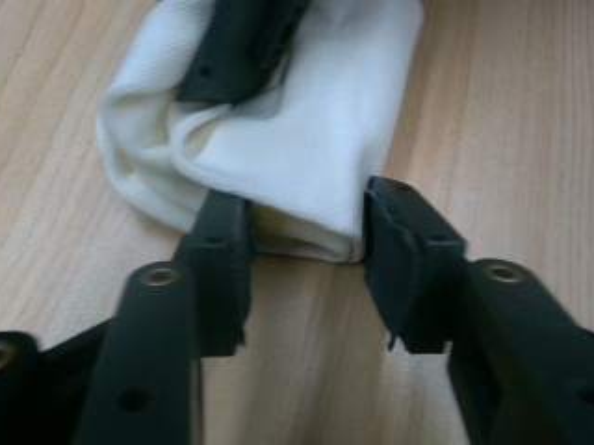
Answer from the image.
1. Work out how far the white folded cloth near x=307, y=139 is from the camera's viewpoint.
A: 8.9 centimetres
B: 4.1 centimetres
A: 8.9 centimetres
2. Camera-wise, the spot at pixel x=418, y=43 or the spot at pixel x=542, y=241, which is closer?
A: the spot at pixel x=542, y=241
B: the spot at pixel x=418, y=43
A: the spot at pixel x=542, y=241
3. Say the depth of the spot at pixel x=322, y=262.
A: 22.4 centimetres
B: 11.0 centimetres
C: 45.6 centimetres
B: 11.0 centimetres
4. Guess how far the spot at pixel x=370, y=234 is from the lens.
A: 9.3 centimetres
B: 2.4 centimetres
C: 4.8 centimetres
D: 18.2 centimetres
A: 9.3 centimetres
5. Camera distance of the spot at pixel x=335, y=332?
A: 10.3 centimetres
B: 20.3 centimetres
C: 5.2 centimetres
A: 10.3 centimetres
